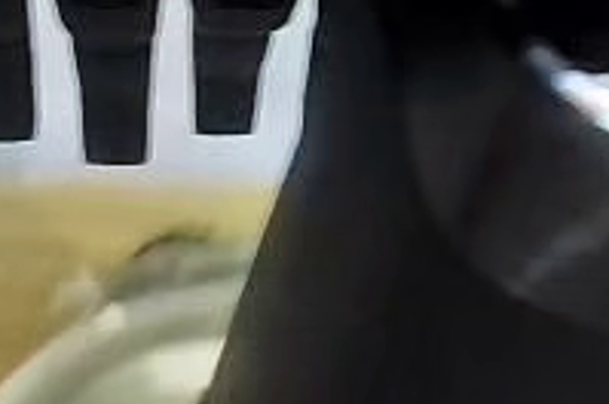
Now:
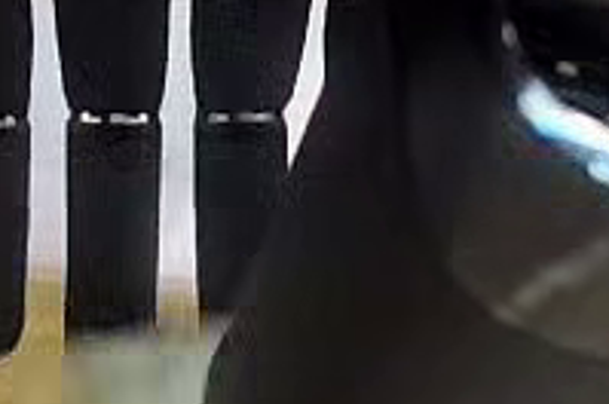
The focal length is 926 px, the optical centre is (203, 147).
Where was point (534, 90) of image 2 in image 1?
moved
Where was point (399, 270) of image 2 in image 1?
on the gripper
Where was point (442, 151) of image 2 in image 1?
on the gripper
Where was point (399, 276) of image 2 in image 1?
on the gripper
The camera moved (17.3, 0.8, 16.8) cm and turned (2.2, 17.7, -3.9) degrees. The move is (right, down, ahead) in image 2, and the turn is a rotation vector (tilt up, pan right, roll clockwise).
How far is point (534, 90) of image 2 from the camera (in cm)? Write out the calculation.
In image 1: it moved, so can't triangulate
Depth ≈ 5.3 cm
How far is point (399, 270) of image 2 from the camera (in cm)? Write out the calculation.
In image 1: it moves with the camera, so can't triangulate
Depth ≈ 5.8 cm
